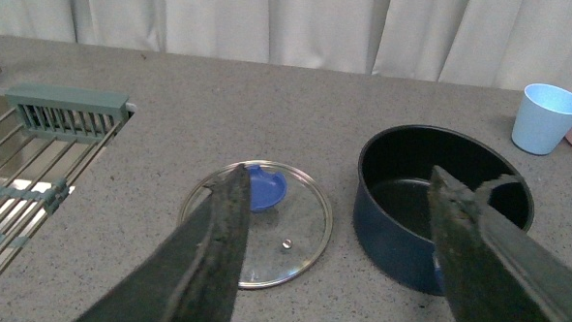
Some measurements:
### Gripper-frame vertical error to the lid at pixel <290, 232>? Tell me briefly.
Should be 25.8 cm down.

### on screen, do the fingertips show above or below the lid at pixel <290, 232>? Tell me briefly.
The fingertips appear above the lid at pixel <290, 232> in the photo.

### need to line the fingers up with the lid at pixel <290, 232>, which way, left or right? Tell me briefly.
Going by the photo, left.

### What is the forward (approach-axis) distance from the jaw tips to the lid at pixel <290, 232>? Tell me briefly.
21.5 cm from the fingertips.

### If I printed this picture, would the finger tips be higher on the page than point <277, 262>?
Yes.

